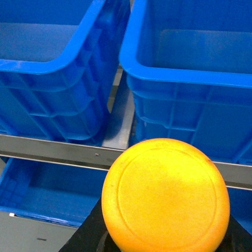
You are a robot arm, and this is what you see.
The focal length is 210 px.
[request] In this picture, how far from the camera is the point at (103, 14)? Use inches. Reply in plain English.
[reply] The point at (103, 14) lies at roughly 9.6 inches from the camera.
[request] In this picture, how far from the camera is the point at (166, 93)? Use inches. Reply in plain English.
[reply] The point at (166, 93) lies at roughly 7.1 inches from the camera.
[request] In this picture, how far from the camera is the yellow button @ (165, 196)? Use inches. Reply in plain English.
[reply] The yellow button @ (165, 196) lies at roughly 2.5 inches from the camera.
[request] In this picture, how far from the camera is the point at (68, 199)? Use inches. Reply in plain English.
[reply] The point at (68, 199) lies at roughly 30.9 inches from the camera.
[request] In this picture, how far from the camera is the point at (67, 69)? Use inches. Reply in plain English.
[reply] The point at (67, 69) lies at roughly 7.6 inches from the camera.
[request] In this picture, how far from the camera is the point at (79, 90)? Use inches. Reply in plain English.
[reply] The point at (79, 90) lies at roughly 8.9 inches from the camera.
